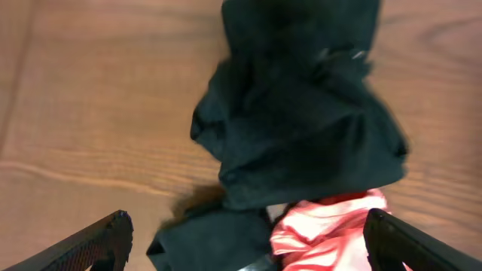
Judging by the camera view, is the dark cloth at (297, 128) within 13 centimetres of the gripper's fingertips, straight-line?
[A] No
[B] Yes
[A] No
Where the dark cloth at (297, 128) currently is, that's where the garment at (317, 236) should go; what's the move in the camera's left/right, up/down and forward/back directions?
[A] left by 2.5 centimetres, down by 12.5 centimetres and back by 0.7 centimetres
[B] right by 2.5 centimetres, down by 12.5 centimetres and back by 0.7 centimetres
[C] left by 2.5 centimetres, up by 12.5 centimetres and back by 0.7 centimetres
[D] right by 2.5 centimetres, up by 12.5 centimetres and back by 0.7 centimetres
[C] left by 2.5 centimetres, up by 12.5 centimetres and back by 0.7 centimetres
